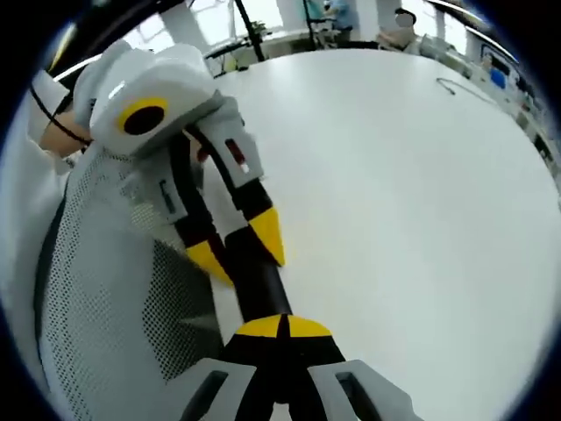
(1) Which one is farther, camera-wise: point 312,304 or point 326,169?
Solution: point 326,169
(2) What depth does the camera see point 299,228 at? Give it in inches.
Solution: 6.5
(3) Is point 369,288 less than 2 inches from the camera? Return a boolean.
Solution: false
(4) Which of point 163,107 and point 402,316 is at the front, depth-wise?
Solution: point 163,107
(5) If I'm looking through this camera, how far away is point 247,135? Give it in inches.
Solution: 4.5
